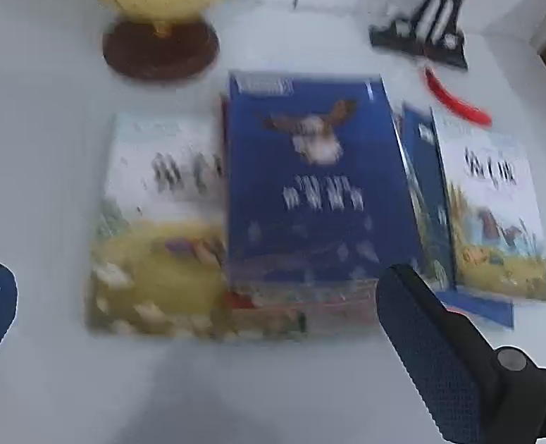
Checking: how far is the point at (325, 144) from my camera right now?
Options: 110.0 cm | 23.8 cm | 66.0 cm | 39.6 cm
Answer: 39.6 cm
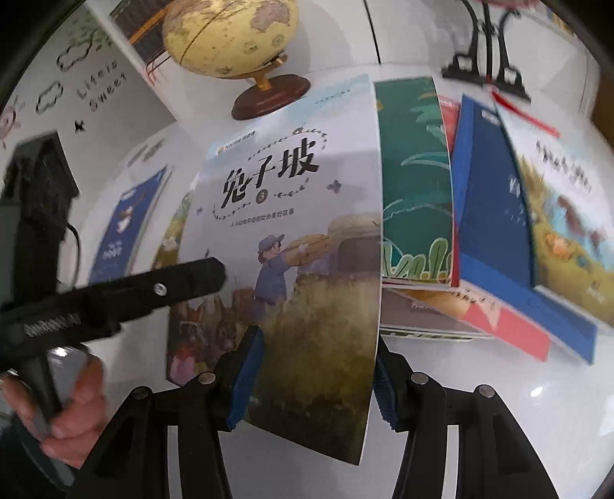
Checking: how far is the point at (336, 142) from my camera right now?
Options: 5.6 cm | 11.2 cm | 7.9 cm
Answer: 11.2 cm
